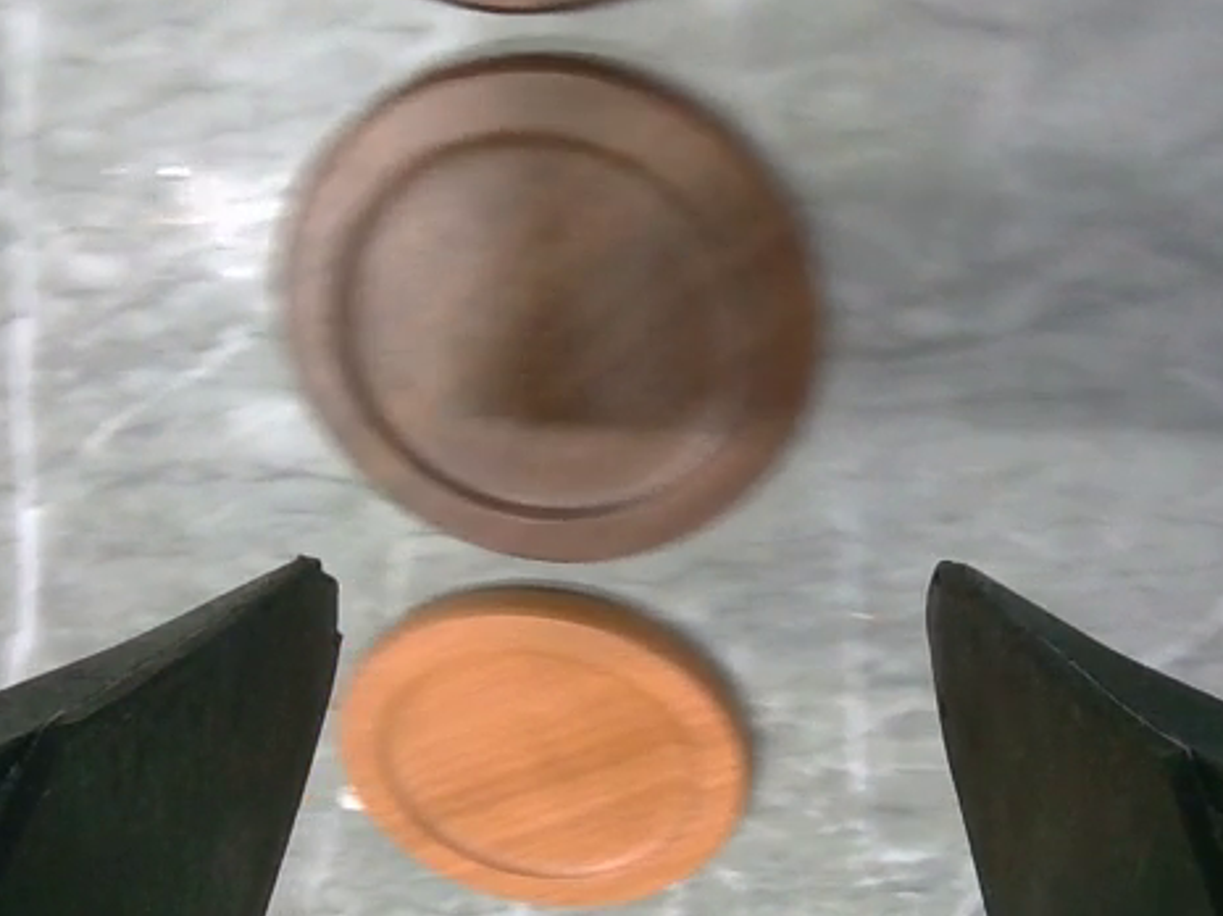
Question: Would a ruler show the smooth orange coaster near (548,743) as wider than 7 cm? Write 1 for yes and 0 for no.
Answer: 1

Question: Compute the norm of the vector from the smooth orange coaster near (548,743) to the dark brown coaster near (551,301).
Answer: 10.0 cm.

